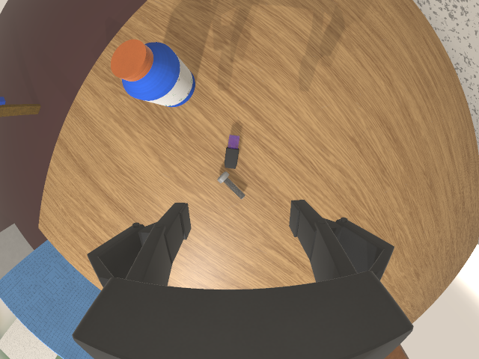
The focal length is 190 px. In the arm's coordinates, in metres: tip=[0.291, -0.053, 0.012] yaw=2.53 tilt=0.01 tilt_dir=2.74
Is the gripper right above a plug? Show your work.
Plug: pixel (232, 152)
Spot straight below the gripper: (238, 180)
Gap right in the image ≈ -0.006 m
Gap up in the image ≈ 0.037 m
Image right, in the arm's axes = (cos(yaw), sin(yaw)) = (cos(2.53), sin(2.53)) = (-0.819, 0.574)
Image up, in the arm's axes = (-sin(yaw), cos(yaw)) = (-0.574, -0.819)
Move = gap right × image right + gap up × image up = -0.006 × (-0.819, 0.574) + 0.037 × (-0.574, -0.819) = (-0.016, -0.034) m
Target = tip + move = (0.291, -0.053) + (-0.016, -0.034) = (0.275, -0.087) m
Distance to move = √((-0.016)² + (-0.034)²) = 0.038 m
Lined up (within 0.02 m)? 0.038 ≥ 0.02, so no
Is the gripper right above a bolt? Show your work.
Bolt: pixel (230, 185)
Spot straight below the gripper: (238, 180)
Gap right in the image ≈ -0.009 m
Gap up in the image ≈ -0.003 m
Image right, in the arm's axes = (cos(yaw), sin(yaw)) = (cos(2.53), sin(2.53)) = (-0.819, 0.574)
Image up, in the arm's axes = (-sin(yaw), cos(yaw)) = (-0.574, -0.819)
Move = gap right × image right + gap up × image up = -0.009 × (-0.819, 0.574) + (-0.003) × (-0.574, -0.819) = (0.009, -0.003) m
Target = tip + move = (0.291, -0.053) + (0.009, -0.003) = (0.300, -0.056) m
Distance to move = √(0.009² + (-0.003)²) = 0.009 m
Lined up (within 0.02 m)? 0.009 < 0.02, so yes
